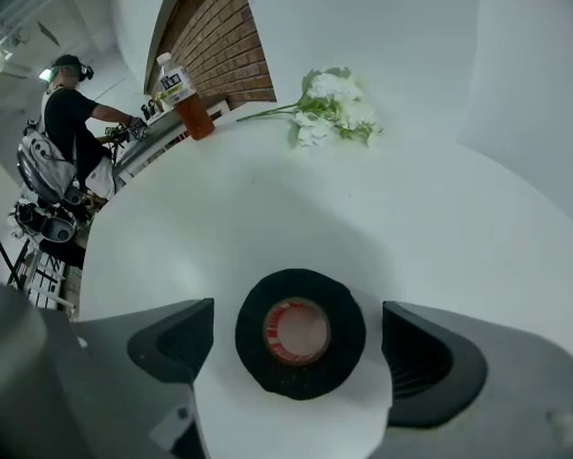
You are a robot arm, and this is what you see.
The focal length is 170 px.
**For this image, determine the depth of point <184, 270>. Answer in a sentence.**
Point <184, 270> sits 16.7cm from the camera.

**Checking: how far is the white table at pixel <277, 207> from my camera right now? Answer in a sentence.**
The z-distance from the camera to the white table at pixel <277, 207> is 18.1cm.

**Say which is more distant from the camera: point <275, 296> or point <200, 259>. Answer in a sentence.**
Checking point <275, 296> against point <200, 259>, the farther from the camera turns out to be point <200, 259>.

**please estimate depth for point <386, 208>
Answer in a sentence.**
Along the camera's viewing axis, point <386, 208> is 14.5cm out.

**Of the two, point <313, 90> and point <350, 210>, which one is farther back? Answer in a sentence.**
Of point <313, 90> and point <350, 210>, the one with the larger depth is point <313, 90>.

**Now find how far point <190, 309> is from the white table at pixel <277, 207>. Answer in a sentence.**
The distance separating the white table at pixel <277, 207> and point <190, 309> is roughly 13.0cm.

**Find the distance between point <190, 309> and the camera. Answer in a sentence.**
The picture puts point <190, 309> at a depth of 7.5cm.

